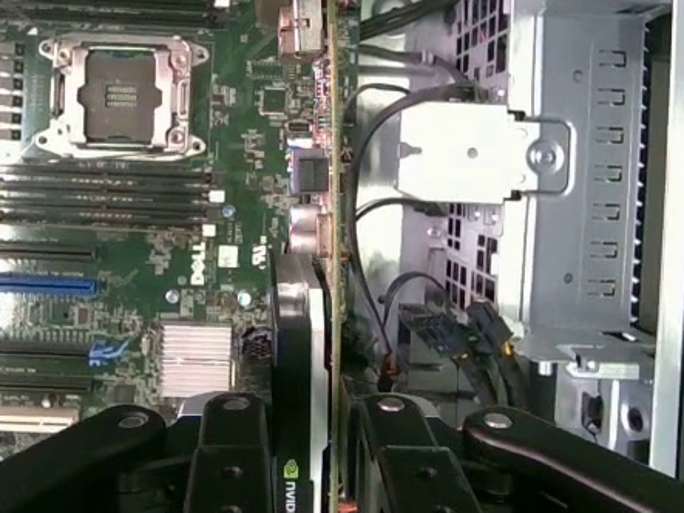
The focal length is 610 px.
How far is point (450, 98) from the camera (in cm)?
30.9
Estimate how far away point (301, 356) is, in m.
0.13
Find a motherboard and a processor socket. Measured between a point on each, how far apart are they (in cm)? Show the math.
Motherboard: pixel (107, 149), depth ~ 36.9 cm
Processor socket: pixel (119, 91), depth ~ 36.8 cm
Difference in the image plane ~ 3.5 cm
Depth difference = 36.9 - 36.8 = 0.1 cm
Straight-line distance = sqrt(difference in the image plane**2 + depth difference**2) = sqrt(3.5**2 + 0.1**2) = 3.5 cm
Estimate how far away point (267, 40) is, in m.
0.37
